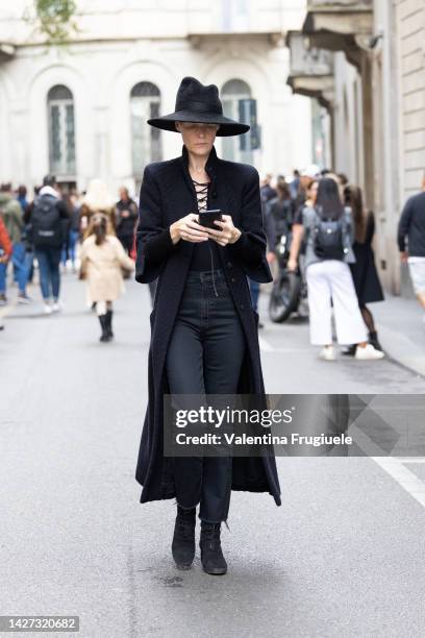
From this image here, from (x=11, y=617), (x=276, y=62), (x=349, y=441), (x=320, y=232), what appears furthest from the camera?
(x=276, y=62)

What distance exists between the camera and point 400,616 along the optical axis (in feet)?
16.7

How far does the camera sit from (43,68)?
4769 cm

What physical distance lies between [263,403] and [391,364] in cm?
791

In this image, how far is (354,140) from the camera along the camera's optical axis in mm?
31188

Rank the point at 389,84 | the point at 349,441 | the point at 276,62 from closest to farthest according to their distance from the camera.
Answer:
the point at 349,441
the point at 389,84
the point at 276,62

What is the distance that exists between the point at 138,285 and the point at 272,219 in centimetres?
937

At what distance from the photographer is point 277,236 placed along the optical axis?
66.2 ft

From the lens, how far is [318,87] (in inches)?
1398

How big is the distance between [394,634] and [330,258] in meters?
8.74

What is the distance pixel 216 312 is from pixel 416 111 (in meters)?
16.7

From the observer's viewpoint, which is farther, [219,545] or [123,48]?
[123,48]

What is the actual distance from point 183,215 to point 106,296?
34.0 ft

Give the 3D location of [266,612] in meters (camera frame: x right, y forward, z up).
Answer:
(0.19, 5.15, -1.03)

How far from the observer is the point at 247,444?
583 cm

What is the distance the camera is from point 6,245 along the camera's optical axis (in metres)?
17.5

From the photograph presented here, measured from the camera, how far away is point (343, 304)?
13.6 metres

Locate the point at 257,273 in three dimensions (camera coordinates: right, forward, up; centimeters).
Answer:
(18, 586, 18)

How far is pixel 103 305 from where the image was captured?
16078mm

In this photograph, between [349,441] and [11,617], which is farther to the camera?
[349,441]

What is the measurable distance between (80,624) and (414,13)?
18.1 m

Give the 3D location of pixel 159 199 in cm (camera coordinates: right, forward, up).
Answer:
(-21, 582, 47)

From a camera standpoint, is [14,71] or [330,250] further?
[14,71]
